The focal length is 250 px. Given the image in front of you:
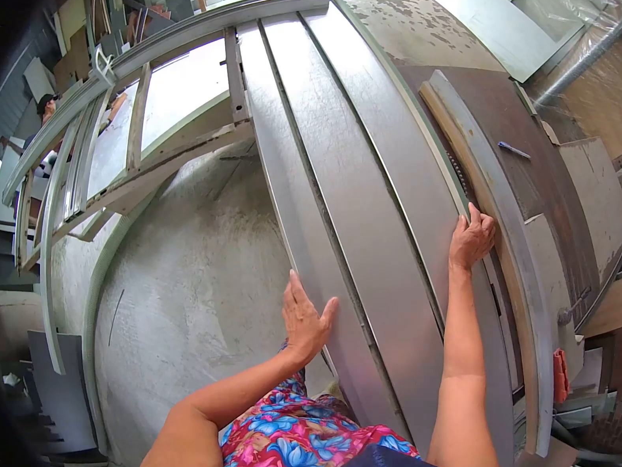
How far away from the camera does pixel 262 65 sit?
0.540m

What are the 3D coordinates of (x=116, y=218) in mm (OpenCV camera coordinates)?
(-1146, -84, 1091)

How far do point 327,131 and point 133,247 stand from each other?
1.341 m

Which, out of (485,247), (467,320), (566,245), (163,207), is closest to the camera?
(467,320)

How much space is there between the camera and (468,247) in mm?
388

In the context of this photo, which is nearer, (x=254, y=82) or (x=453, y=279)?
(x=453, y=279)

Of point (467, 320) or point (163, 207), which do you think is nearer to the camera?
point (467, 320)

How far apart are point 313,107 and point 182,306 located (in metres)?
1.177

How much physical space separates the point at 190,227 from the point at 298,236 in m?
1.057

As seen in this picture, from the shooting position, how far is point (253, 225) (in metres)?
1.287

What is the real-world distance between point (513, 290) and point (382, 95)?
1.839 ft

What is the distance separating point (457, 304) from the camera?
363 mm

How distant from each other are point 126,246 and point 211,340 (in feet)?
2.524

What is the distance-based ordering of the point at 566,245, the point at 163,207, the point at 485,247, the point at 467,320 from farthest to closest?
1. the point at 163,207
2. the point at 566,245
3. the point at 485,247
4. the point at 467,320

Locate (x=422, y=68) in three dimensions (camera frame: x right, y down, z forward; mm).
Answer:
(298, -474, 524)

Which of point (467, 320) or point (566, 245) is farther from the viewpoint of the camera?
point (566, 245)

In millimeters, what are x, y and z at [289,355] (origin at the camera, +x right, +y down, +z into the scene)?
(-40, 195, 360)

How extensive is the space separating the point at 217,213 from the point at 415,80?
1.155 m

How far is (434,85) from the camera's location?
0.464 meters

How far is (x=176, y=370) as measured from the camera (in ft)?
3.437

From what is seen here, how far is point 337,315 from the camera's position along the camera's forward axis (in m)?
0.423

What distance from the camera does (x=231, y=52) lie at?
21.62 inches

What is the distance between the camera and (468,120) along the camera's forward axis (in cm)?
41.6
